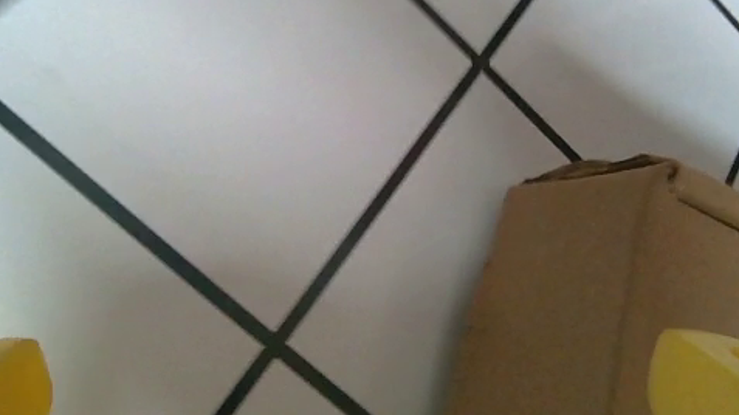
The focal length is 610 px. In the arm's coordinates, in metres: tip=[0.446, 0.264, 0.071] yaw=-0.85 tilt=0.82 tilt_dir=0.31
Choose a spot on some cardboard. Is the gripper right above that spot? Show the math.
Cardboard: pixel (618, 253)
Spot straight below the gripper: (253, 351)
Gap right in the picture: about 0.066 m
Gap up in the picture: about 0.019 m
Picture right, in the arm's axes = (cos(yaw), sin(yaw)) = (cos(-0.85), sin(-0.85)) = (0.660, -0.751)
Picture up, in the arm's axes = (-sin(yaw), cos(yaw)) = (0.751, 0.660)
Move = gap right * picture right + gap up * picture up = 0.066 * (0.660, -0.751) + 0.019 * (0.751, 0.660) = (0.058, -0.037) m
New position = tip + move = (0.446, 0.264) + (0.058, -0.037) = (0.504, 0.227) m
Length of the move = sqrt(0.058^2 + (-0.037)^2) = 0.069 m
Lined up (within 0.02 m)? 0.069 >= 0.02, so no
